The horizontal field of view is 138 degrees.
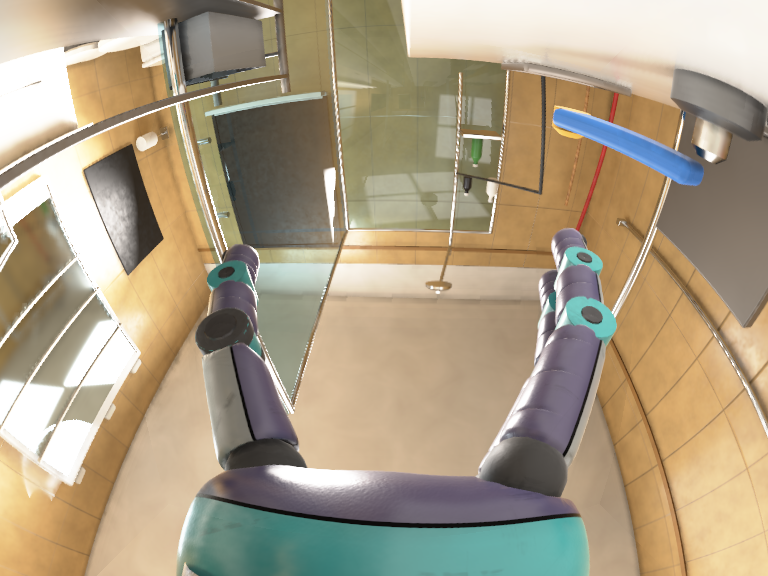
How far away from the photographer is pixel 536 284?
8.360 ft

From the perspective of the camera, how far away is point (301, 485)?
4.0cm

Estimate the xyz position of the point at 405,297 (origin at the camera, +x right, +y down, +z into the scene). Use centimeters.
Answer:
(18.5, 8.2, 274.8)

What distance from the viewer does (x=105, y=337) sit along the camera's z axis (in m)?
1.426

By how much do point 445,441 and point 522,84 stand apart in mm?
2245

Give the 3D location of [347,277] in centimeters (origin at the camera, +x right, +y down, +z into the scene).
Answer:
(-30.5, -8.8, 265.6)

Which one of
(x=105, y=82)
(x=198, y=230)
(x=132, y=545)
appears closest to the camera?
(x=132, y=545)

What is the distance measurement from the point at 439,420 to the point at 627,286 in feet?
4.829

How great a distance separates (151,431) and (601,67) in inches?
106.60

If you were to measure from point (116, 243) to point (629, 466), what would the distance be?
3529 mm

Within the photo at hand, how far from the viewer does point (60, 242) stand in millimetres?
1068

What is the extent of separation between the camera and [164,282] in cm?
212.3

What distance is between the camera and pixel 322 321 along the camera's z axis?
8.377 feet

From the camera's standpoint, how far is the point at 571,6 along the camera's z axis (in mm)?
69

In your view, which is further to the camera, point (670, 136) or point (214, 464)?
point (214, 464)

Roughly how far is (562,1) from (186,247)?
2.941 meters

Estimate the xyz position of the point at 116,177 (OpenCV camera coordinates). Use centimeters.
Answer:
(-176.0, -72.7, 149.0)

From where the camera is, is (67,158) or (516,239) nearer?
(67,158)

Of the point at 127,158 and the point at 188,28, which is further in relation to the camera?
the point at 127,158

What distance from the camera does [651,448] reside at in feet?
3.796

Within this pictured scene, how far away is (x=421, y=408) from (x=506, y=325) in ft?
3.371

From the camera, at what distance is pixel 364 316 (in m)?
2.586

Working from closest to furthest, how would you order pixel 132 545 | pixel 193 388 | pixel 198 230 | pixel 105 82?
pixel 132 545 < pixel 105 82 < pixel 193 388 < pixel 198 230
